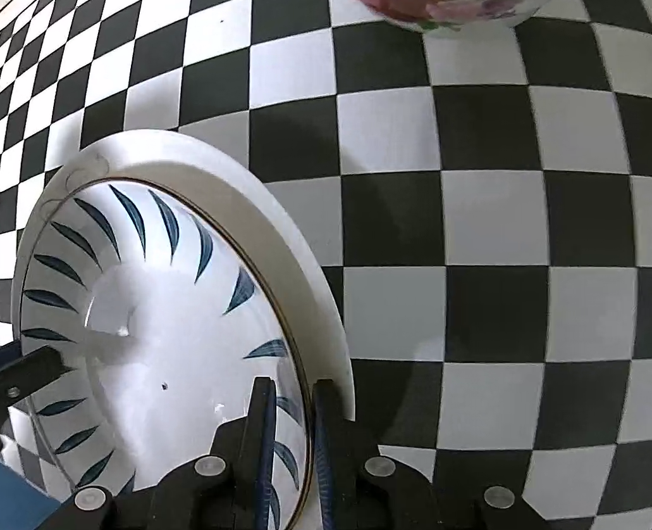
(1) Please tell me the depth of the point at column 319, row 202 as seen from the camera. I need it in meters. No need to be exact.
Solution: Roughly 0.16 m from the viewpoint.
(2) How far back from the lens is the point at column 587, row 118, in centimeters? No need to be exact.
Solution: 13 cm or so.
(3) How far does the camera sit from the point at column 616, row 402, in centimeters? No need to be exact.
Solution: Around 12 cm.
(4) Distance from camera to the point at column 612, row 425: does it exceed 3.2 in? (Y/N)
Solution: Y
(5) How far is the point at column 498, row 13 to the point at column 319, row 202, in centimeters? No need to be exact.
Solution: 10 cm
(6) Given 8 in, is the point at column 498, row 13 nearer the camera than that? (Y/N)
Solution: Y
